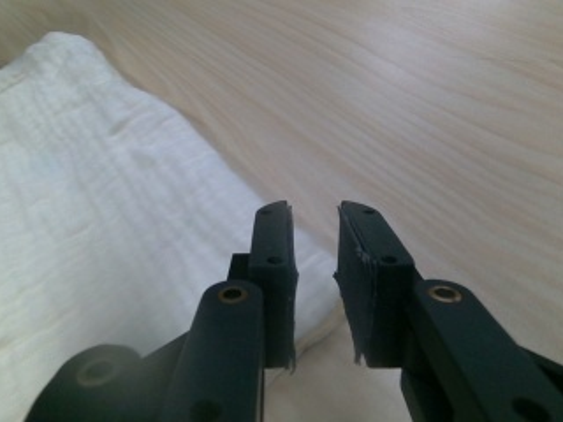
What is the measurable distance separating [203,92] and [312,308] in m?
0.16

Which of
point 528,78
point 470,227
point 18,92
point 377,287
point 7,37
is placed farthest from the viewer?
point 7,37

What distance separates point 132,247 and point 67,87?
131 millimetres

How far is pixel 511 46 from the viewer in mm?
221

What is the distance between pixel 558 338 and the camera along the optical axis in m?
0.13

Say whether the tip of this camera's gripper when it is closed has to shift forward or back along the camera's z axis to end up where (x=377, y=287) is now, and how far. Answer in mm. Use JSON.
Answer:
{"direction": "back", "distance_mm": 39}

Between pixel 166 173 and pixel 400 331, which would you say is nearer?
pixel 400 331

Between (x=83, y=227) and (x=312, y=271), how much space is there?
0.385 feet

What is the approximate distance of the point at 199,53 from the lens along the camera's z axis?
0.26 metres

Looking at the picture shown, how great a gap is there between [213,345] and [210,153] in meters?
0.15

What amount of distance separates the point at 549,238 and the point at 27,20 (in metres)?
0.41

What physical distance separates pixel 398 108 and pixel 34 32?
0.30 m

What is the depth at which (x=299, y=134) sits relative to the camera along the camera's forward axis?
0.20 meters

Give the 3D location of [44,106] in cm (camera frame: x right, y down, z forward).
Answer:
(-14.7, -6.5, 23.5)

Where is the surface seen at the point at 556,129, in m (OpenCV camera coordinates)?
(0.132, -0.039, 0.181)

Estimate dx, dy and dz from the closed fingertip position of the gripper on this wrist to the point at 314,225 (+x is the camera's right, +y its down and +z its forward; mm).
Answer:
(6, -2, 56)

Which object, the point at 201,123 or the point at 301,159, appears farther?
the point at 201,123

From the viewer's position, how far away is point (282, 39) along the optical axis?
0.26 meters

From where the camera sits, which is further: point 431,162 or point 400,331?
point 431,162

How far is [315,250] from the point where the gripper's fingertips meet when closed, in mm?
42

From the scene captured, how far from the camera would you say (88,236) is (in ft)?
0.59

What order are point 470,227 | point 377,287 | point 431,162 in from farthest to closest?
1. point 431,162
2. point 470,227
3. point 377,287

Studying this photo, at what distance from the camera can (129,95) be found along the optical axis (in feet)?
0.75

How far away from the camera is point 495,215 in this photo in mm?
160

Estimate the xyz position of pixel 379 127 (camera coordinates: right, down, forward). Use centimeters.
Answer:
(5.1, -4.3, 19.8)

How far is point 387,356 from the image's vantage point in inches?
3.06

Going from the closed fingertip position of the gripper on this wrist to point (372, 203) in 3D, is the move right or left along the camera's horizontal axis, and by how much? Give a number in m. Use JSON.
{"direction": "right", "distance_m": 0.032}
